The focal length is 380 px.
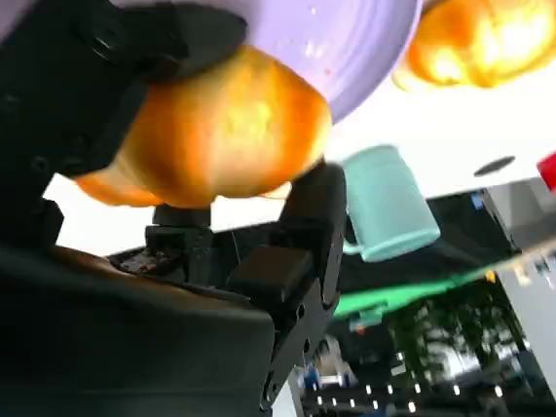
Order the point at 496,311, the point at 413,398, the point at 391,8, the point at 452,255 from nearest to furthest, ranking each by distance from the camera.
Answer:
the point at 391,8 < the point at 452,255 < the point at 496,311 < the point at 413,398

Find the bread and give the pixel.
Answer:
(212, 132)

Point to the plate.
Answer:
[339,31]

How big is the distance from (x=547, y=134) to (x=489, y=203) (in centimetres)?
59.9

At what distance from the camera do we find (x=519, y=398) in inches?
145.59

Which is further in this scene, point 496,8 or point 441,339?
point 441,339

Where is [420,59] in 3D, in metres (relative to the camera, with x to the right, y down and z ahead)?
(0.082, -0.086, 0.222)

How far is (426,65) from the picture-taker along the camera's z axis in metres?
0.223

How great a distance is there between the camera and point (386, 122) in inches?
13.05

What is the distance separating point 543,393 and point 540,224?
9.568 ft

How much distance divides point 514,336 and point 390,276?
3540 millimetres

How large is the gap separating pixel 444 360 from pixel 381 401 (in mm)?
1230

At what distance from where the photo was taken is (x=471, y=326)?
3.723m

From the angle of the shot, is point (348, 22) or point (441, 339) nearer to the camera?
point (348, 22)

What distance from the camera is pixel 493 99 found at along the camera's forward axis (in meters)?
0.346

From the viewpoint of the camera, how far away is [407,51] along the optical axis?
0.729 feet

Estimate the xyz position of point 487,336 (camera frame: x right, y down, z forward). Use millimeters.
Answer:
(2057, 1263, 3671)

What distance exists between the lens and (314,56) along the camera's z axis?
22.5cm

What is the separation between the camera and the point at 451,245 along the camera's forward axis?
906mm
